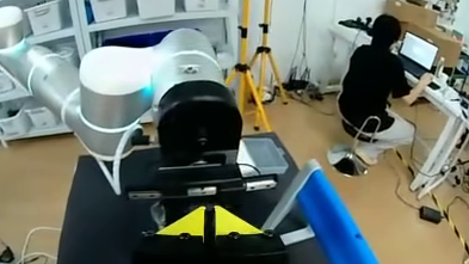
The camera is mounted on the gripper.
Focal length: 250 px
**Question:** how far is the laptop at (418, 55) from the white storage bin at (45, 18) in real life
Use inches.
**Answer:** 113.3

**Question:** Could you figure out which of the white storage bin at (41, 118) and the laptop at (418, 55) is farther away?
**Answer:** white storage bin

